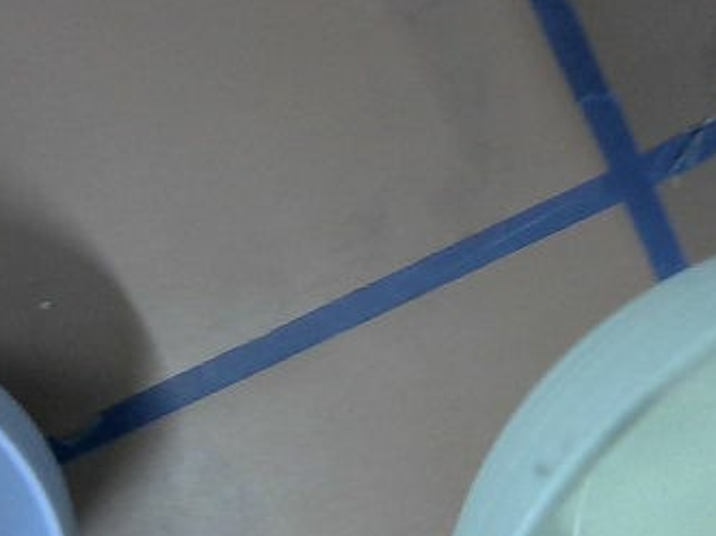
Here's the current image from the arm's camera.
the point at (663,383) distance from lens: 5 in
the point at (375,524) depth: 12 in
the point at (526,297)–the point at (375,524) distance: 3 in
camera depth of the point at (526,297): 12 in
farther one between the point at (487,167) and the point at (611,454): The point at (487,167)
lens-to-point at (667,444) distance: 7 in
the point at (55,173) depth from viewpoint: 12 in
